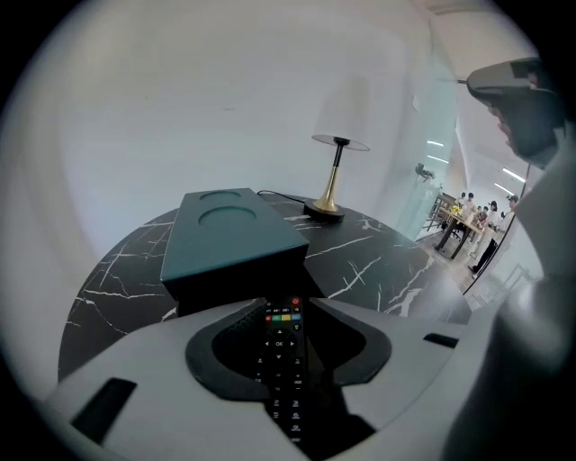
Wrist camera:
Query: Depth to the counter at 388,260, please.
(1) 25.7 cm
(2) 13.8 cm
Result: 1
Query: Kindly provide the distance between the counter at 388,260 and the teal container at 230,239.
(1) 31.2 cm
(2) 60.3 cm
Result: 1
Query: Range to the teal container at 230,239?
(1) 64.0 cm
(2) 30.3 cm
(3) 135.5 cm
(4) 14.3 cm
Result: 4
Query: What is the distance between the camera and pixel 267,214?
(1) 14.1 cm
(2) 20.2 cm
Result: 2
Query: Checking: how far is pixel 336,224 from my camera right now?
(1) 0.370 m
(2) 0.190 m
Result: 1
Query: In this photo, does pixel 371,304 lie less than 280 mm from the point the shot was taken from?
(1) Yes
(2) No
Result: 1
